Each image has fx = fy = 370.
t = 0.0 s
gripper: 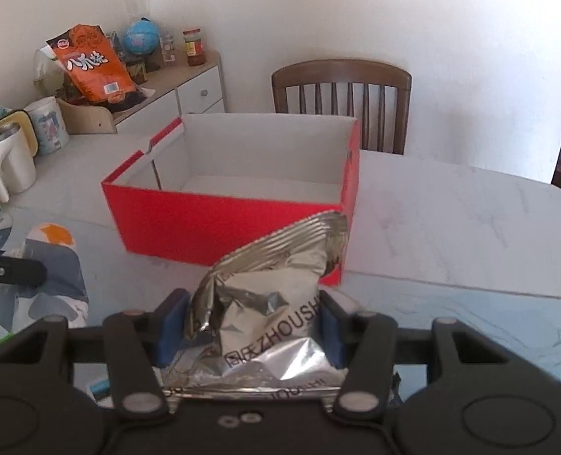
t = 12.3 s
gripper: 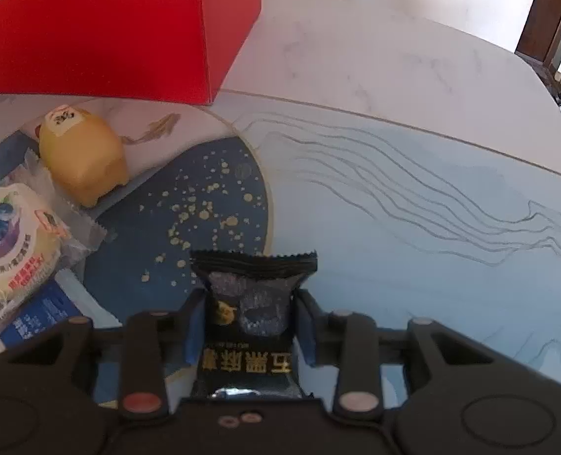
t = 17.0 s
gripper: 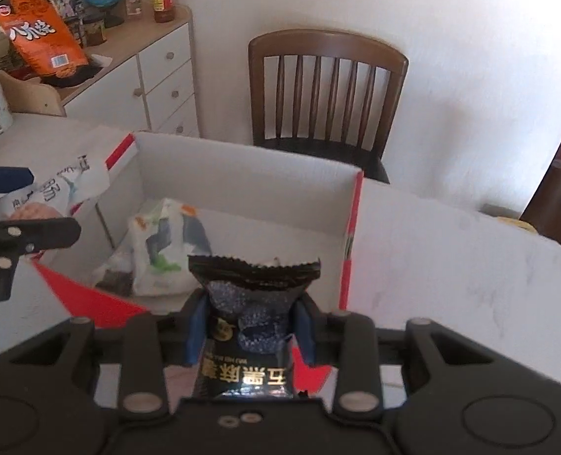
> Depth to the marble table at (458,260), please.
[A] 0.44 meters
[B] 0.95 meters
A
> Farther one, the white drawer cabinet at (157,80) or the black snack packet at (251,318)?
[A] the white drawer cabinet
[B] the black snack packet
A
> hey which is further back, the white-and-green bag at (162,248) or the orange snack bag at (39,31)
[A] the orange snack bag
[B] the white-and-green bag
A
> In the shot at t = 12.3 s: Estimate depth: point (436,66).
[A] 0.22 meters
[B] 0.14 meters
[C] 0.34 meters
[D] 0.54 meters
C
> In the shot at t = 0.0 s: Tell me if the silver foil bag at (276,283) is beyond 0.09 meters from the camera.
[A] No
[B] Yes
B
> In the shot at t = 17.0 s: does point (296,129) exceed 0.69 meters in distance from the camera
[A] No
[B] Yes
B
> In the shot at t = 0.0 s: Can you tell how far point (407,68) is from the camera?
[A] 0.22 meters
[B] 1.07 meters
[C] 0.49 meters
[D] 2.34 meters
B
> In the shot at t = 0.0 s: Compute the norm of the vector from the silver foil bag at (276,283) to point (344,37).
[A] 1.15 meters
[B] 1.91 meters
A
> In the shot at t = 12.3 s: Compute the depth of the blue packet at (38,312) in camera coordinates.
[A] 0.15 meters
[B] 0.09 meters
A
